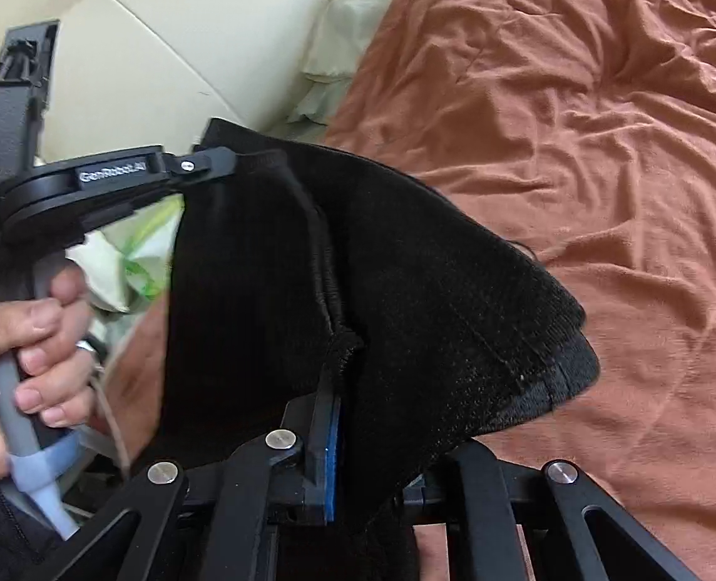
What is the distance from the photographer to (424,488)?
71 mm

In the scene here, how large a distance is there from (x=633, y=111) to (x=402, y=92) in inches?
8.99

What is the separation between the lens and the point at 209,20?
39.5 centimetres

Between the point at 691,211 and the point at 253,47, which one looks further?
the point at 253,47

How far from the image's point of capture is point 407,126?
1.058ft

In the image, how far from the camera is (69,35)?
326mm

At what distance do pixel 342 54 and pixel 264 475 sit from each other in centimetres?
43.2

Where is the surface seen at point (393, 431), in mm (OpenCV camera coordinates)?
(8, 32, 85)

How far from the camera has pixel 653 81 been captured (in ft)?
0.93

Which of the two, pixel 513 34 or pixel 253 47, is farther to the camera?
pixel 253 47

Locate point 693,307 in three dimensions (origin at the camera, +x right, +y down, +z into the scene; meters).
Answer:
(0.214, 0.015, 0.184)

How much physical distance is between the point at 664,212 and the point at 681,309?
90 millimetres

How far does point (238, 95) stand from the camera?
0.45 meters

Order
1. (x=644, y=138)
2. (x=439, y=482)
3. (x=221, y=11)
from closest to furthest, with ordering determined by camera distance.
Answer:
(x=439, y=482) < (x=644, y=138) < (x=221, y=11)

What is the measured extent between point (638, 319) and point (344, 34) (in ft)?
1.35

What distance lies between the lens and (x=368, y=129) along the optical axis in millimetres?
340

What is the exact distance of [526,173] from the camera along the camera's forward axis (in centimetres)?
30.5
